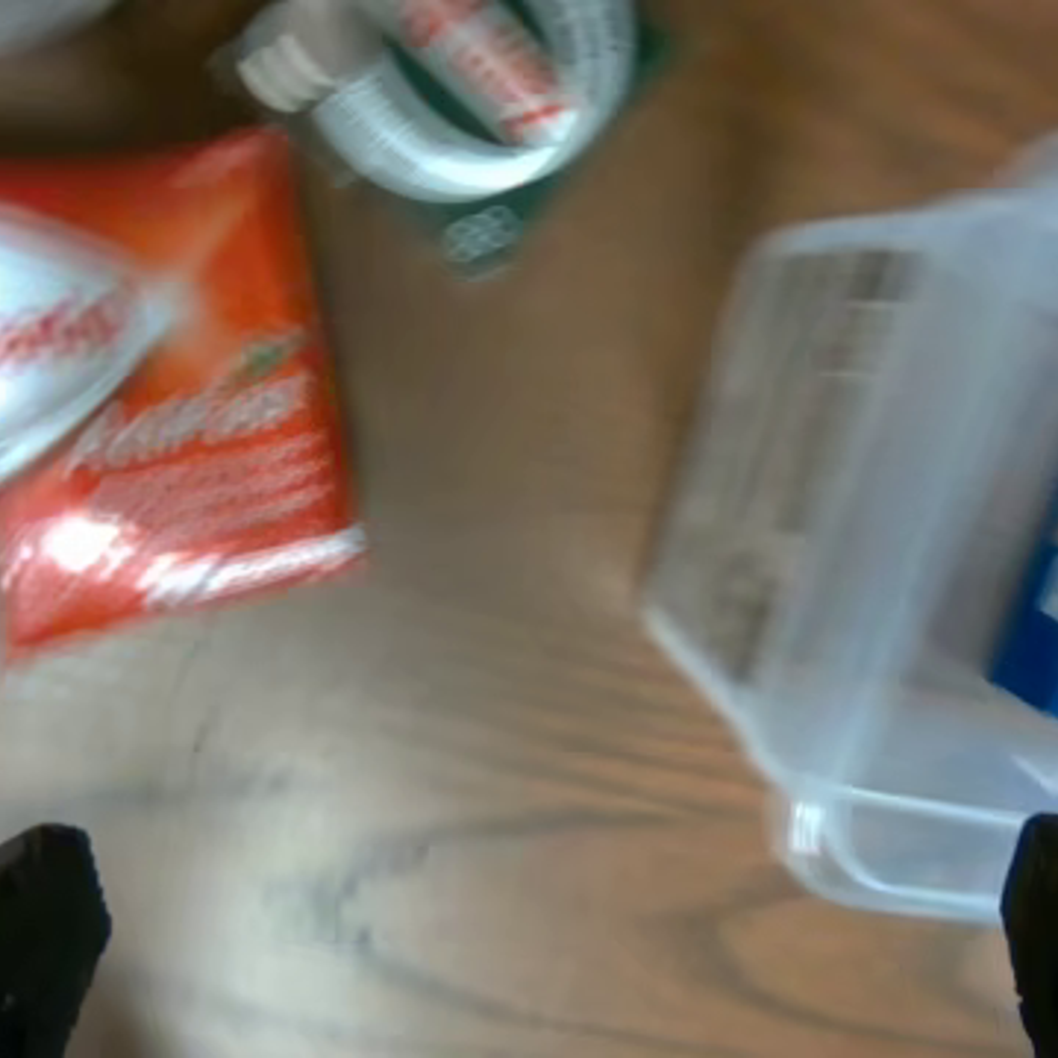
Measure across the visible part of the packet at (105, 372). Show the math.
Real span ≈ 8.1 cm
Edges: (51, 162), (166, 609)
Span in the image = sqrt((166 - 51)^2 + (609 - 162)^2) = 462 px
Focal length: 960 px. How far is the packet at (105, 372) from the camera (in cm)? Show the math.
Distance = focal length * real span / span in the image = 960 * 8.1 / 462 = 16.8 cm
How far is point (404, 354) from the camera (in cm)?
21.5
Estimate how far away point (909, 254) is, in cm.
18.0
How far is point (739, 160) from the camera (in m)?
0.224
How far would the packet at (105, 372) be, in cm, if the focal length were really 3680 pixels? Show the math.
Distance = focal length * real span / span in the image = 3680 * 8.1 / 462 = 64.5 cm
